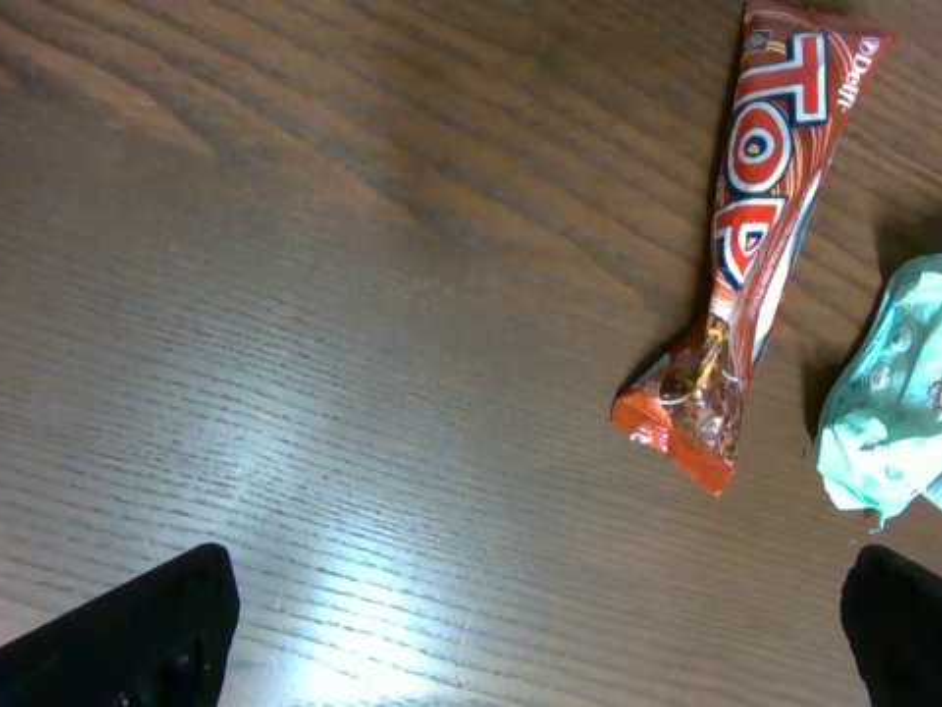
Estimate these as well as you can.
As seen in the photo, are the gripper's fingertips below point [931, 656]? Nope.
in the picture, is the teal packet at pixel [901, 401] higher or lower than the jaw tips Higher.
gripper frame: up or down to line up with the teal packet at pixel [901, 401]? down
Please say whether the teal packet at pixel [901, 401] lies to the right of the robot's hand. Yep.
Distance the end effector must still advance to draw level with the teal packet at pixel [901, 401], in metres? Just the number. 0.139
